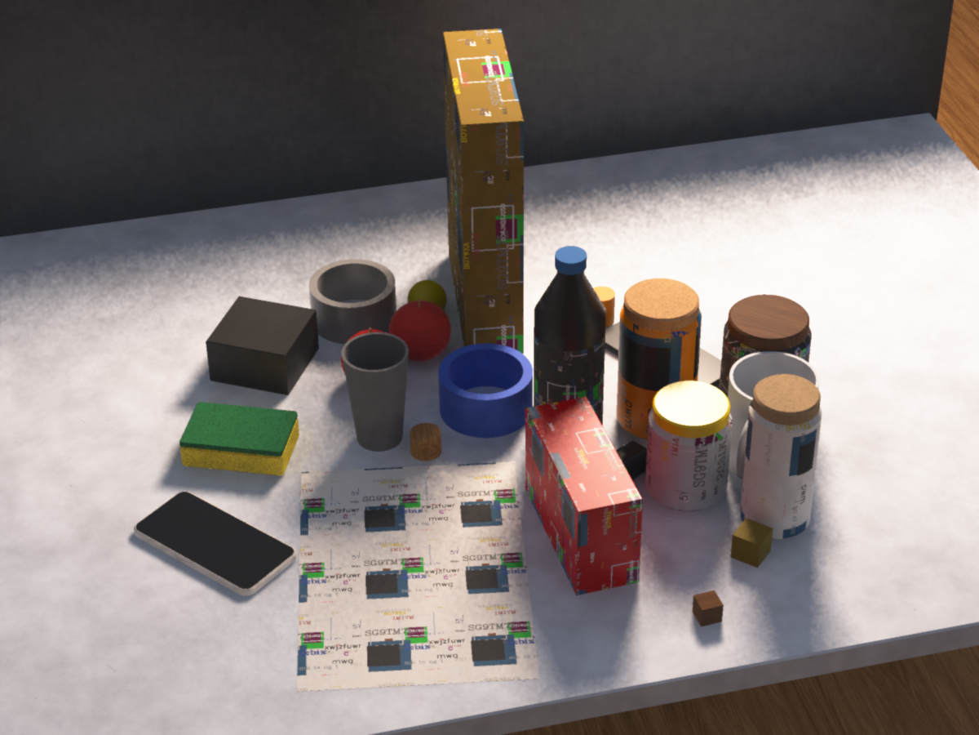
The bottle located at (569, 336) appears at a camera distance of 187 cm.
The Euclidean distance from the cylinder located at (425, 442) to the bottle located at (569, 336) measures 19 cm.
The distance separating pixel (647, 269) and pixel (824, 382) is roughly 27 cm.
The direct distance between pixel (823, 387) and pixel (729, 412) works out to 18 cm.
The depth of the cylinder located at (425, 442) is 194 cm.
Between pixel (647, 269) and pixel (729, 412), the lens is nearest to pixel (729, 412).
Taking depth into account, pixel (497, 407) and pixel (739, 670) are 39 cm apart.
